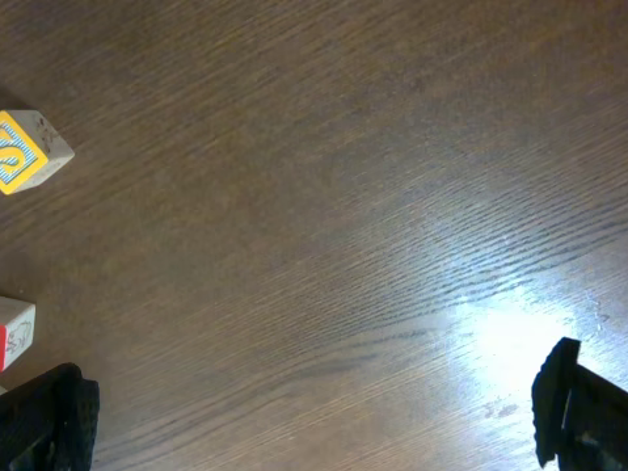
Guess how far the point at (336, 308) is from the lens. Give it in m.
Its depth is about 0.272m.
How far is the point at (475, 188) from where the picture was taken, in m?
Somewhere near 0.258m.
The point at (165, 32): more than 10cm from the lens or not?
yes
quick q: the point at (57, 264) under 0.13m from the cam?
no
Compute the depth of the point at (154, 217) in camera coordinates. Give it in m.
Roughly 0.245m from the viewpoint.
